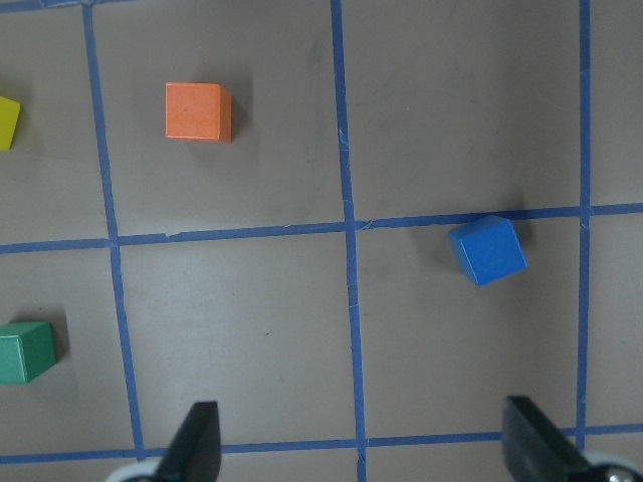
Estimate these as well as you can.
approach-axis distance from the jaw tips to the green cube at (27, 355) = 28.9 centimeters
the green cube at (27, 355) sideways distance from gripper = left by 30.4 centimeters
